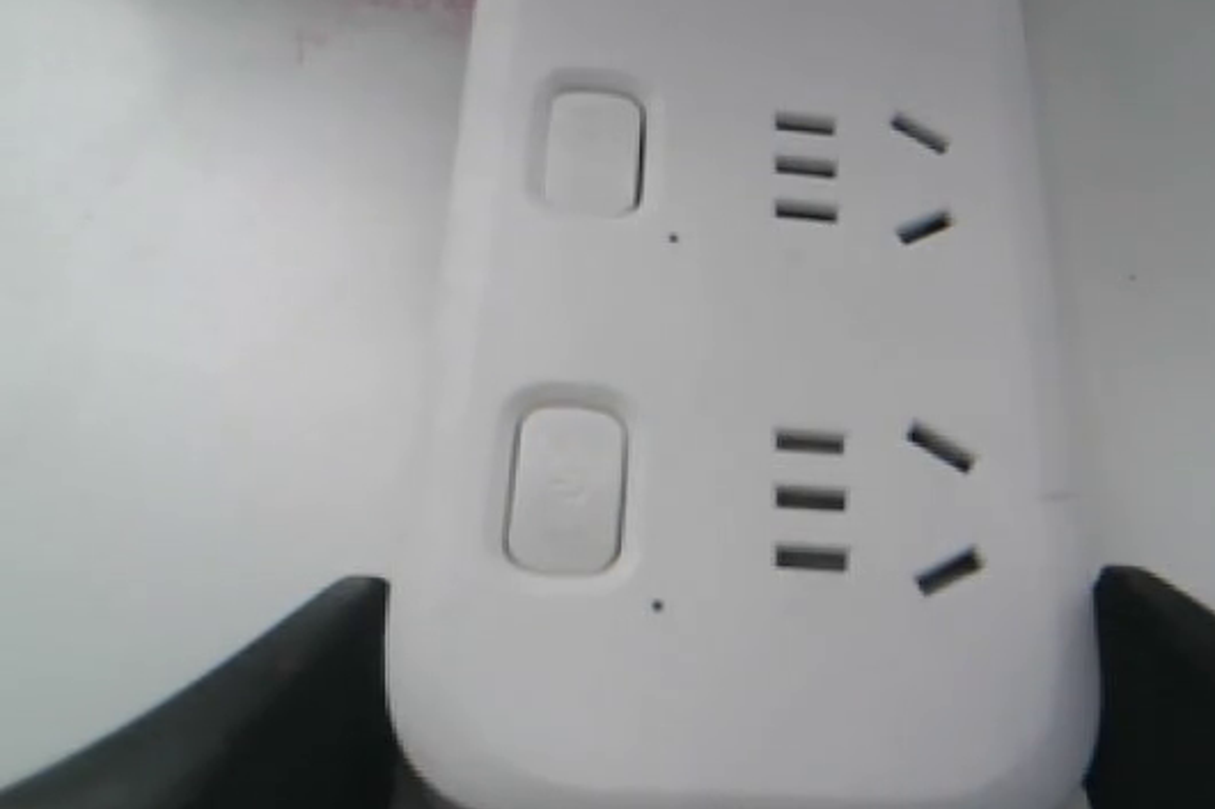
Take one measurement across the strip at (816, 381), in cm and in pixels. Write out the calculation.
Real size ≈ 6.4 cm
Edge pixels: (441, 381), (1062, 381)
Apparent size = 1062 − 441 = 621 px
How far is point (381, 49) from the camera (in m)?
0.168
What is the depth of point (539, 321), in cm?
11.2
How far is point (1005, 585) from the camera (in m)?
0.107
